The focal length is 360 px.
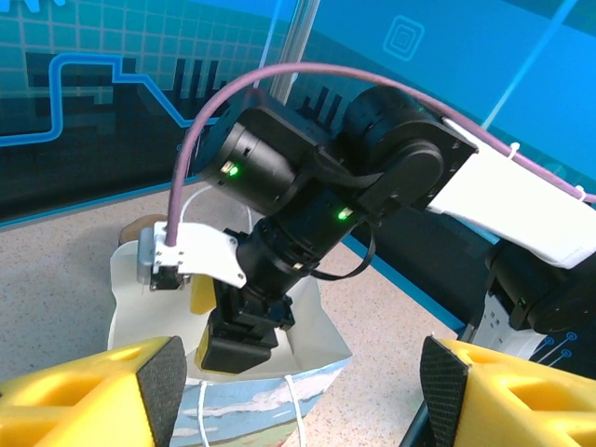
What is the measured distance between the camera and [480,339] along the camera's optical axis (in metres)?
0.44

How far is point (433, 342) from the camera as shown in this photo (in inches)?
3.44

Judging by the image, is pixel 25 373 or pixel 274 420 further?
pixel 25 373

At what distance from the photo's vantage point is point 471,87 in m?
0.72

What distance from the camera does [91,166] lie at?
721 mm

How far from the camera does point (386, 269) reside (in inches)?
36.76

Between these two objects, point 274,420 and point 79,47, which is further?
point 79,47

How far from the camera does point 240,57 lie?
2.759 feet

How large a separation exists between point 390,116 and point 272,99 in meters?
0.08

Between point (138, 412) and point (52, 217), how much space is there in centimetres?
75.5

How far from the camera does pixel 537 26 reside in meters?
0.63

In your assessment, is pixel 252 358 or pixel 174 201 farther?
pixel 252 358

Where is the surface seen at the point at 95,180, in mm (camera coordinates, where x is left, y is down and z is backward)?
(420, -89, -746)

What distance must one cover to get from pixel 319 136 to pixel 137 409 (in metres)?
0.21

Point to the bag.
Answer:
(326, 335)

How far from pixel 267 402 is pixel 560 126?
2.270 feet

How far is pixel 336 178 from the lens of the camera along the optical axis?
0.23 m

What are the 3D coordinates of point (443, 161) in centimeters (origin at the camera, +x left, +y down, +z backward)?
(-9.3, -3.9, -23.2)
